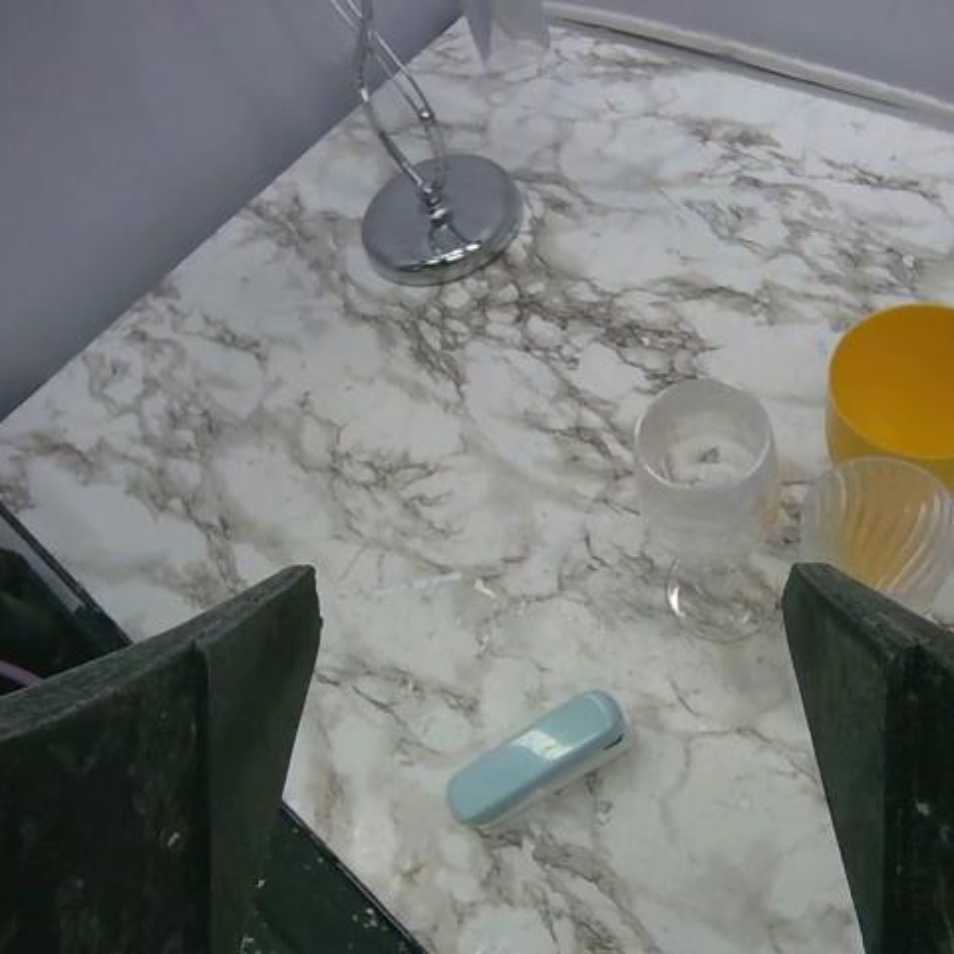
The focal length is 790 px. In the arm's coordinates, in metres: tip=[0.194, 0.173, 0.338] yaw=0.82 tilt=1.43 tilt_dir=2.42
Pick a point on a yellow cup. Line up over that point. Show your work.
Yellow cup: pixel (927, 388)
Going straight down, the gripper lands at: (687, 822)
Error right in the picture ≈ 0.140 m
Error up in the picture ≈ 0.169 m
Picture right, in the arm's axes = (cos(yaw), sin(yaw)) = (cos(0.82), sin(0.82)) = (0.682, 0.731)
Picture up, in the arm's axes = (-sin(yaw), cos(yaw)) = (-0.731, 0.682)
Move = error right * picture right + error up * picture up = 0.140 * (0.682, 0.731) + 0.169 * (-0.731, 0.682) = (-0.028, 0.218) m
Target = tip + move = (0.194, 0.173) + (-0.028, 0.218) = (0.166, 0.391) m
Distance to move = sqrt((-0.028)^2 + 0.218^2) = 0.220 m
Lined up to begin with (within 0.02 m)? 0.220 >= 0.02, so no
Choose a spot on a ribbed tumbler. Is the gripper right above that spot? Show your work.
Ribbed tumbler: pixel (883, 527)
Going straight down, the gripper lands at: (687, 822)
Error right in the picture ≈ 0.094 m
Error up in the picture ≈ 0.074 m
Picture right, in the arm's axes = (cos(yaw), sin(yaw)) = (cos(0.82), sin(0.82)) = (0.682, 0.731)
Picture up, in the arm's axes = (-sin(yaw), cos(yaw)) = (-0.731, 0.682)
Move = error right * picture right + error up * picture up = 0.094 * (0.682, 0.731) + 0.074 * (-0.731, 0.682) = (0.010, 0.119) m
Target = tip + move = (0.194, 0.173) + (0.010, 0.119) = (0.204, 0.292) m
Distance to move = sqrt(0.010^2 + 0.119^2) = 0.119 m
Lined up (within 0.02 m)? 0.119 >= 0.02, so no
